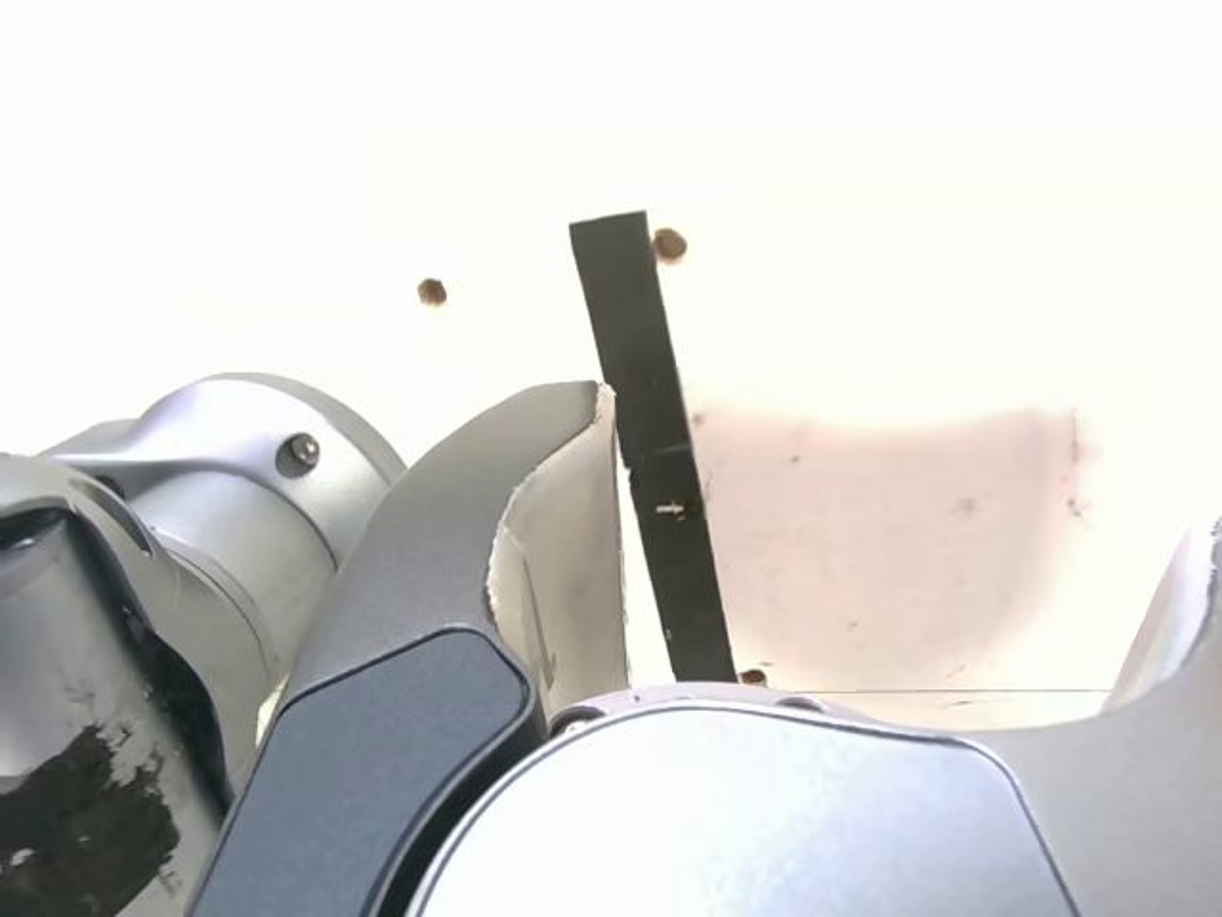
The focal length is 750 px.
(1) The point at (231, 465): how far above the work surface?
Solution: It's 2.4 centimeters up.
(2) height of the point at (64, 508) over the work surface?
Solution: It's 8.5 centimeters up.
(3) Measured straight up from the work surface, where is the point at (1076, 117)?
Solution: Its height is 0.0 centimeters.
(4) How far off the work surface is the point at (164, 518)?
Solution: It's 4.6 centimeters up.
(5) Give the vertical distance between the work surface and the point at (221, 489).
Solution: It's 3.1 centimeters up.
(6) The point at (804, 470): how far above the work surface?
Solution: It's 0.0 centimeters up.
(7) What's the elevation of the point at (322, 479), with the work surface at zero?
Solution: It's 1.8 centimeters up.
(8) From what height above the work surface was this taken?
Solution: The camera is at 18.2 centimeters.
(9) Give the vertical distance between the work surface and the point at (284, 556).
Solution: It's 3.7 centimeters up.
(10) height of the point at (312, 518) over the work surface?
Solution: It's 2.3 centimeters up.
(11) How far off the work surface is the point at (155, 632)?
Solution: Its height is 8.2 centimeters.
